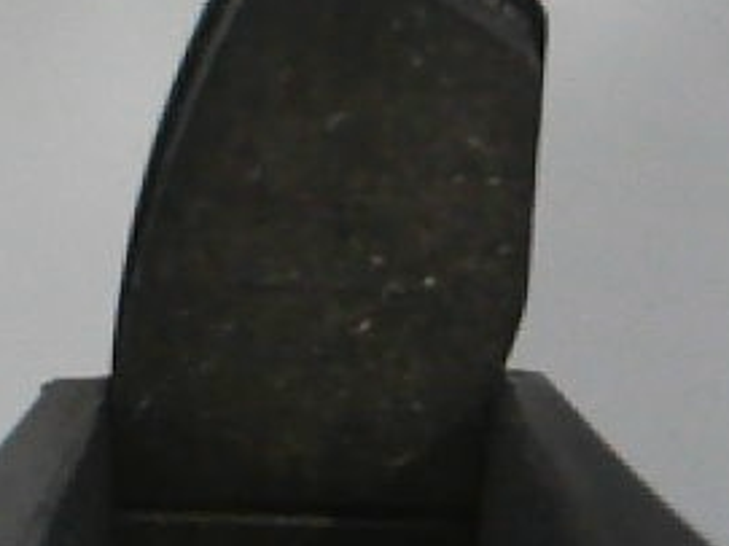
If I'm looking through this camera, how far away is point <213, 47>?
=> 11.7 cm
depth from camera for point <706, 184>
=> 190.1 cm
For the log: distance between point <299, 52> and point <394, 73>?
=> 0.9 cm
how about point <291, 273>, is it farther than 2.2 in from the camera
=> Yes
